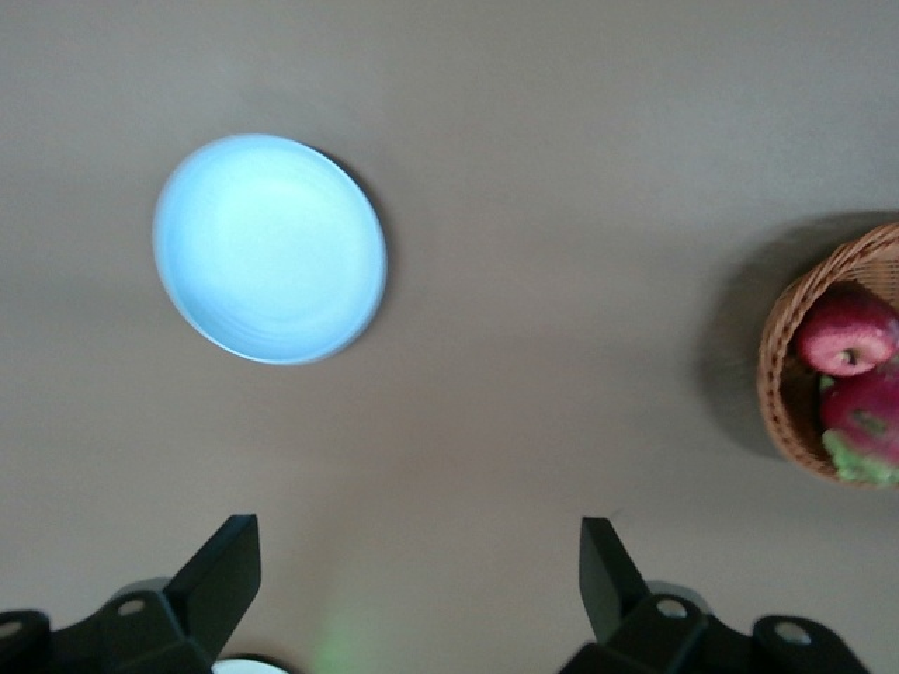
Is the gripper going to be short of the apple at <847, 333> even after moving 60 cm in the direction it points?
Options: No | Yes
No
How far do I shift left or right to line up with the blue plate at <270, 249>?
Options: left: 15.6 cm | right: 15.6 cm
left: 15.6 cm
For alignment with the apple at <847, 333>, is a rightward move of the end effector required?
Options: No | Yes
Yes
How far ahead of your fingertips is the blue plate at <270, 249>, counting only the way the gripper faces?
Options: 33.9 cm | 22.5 cm
33.9 cm
For the hand to aim right at the apple at <847, 333>, up or down according to its camera?
Options: down | up
up
Point the gripper at the blue plate at <270, 249>: going by the camera picture, up or down?
Options: down | up
up
